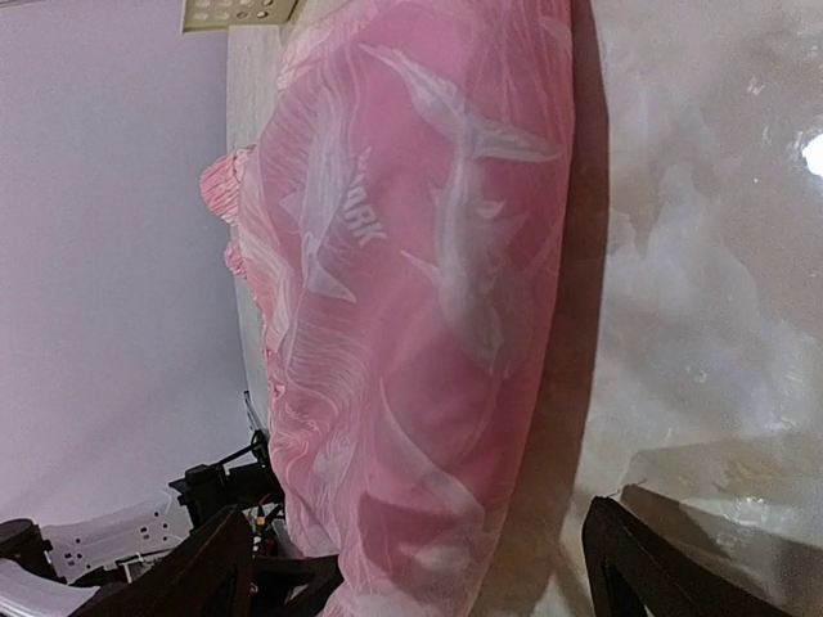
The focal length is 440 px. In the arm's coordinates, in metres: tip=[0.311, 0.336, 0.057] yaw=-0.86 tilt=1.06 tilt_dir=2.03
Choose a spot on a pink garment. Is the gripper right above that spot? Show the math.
Pink garment: pixel (395, 206)
Spot straight below the gripper: (473, 509)
Error right in the picture ≈ -0.021 m
Error up in the picture ≈ 0.074 m
Picture right, in the arm's axes = (cos(yaw), sin(yaw)) = (cos(-0.86), sin(-0.86)) = (0.652, -0.758)
Picture up, in the arm's axes = (-sin(yaw), cos(yaw)) = (0.758, 0.652)
Move = error right × picture right + error up × picture up = -0.021 × (0.652, -0.758) + 0.074 × (0.758, 0.652) = (0.042, 0.064) m
New position = tip + move = (0.311, 0.336) + (0.042, 0.064) = (0.353, 0.400) m
Distance to move = √(0.042² + 0.064²) = 0.077 m
Lined up (within 0.02 m)? 0.077 ≥ 0.02, so no
